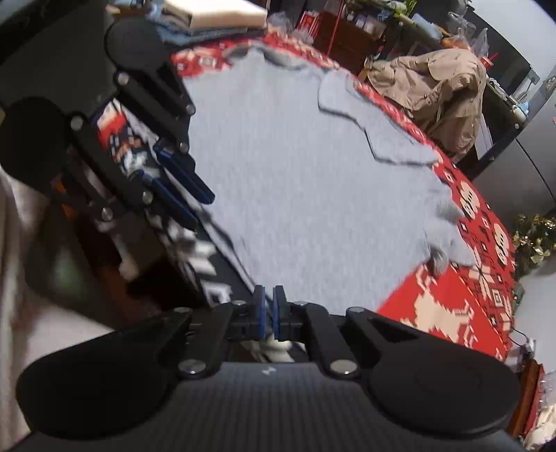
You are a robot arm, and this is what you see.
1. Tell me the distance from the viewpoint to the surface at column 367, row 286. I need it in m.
approx. 0.223 m
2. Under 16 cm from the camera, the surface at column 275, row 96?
nope
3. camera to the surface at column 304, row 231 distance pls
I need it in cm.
approx. 23.3 cm
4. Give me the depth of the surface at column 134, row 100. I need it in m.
approx. 0.130 m
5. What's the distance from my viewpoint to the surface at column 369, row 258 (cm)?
approx. 24.1 cm
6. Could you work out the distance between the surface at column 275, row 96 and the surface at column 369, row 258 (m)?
approx. 0.261 m
